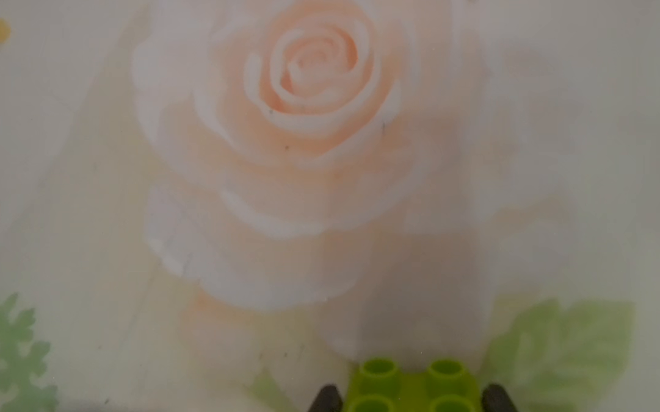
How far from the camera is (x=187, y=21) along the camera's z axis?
0.117 meters

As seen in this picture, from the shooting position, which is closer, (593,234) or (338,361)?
(593,234)

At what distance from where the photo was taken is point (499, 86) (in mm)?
98

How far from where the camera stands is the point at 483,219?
102mm

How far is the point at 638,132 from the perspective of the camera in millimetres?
90

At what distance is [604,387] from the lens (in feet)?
0.325

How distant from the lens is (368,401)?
9.1 cm

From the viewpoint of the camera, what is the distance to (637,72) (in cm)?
8.9

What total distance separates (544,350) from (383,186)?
0.191 feet

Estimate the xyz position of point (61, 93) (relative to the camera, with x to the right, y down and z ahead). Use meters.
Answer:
(-0.072, -0.030, 0.128)

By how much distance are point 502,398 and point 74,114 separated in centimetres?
13.0

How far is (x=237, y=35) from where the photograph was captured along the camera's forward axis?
0.114m

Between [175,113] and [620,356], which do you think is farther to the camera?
[175,113]

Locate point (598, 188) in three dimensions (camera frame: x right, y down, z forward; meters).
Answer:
(0.069, -0.004, 0.094)

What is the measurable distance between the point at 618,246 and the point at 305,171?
8.4cm

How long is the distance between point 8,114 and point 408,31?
0.113m

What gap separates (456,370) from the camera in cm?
10.1

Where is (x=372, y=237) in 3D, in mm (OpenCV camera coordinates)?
(12, 8, 110)

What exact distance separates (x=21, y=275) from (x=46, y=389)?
0.100 ft

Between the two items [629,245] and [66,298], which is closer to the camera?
[629,245]
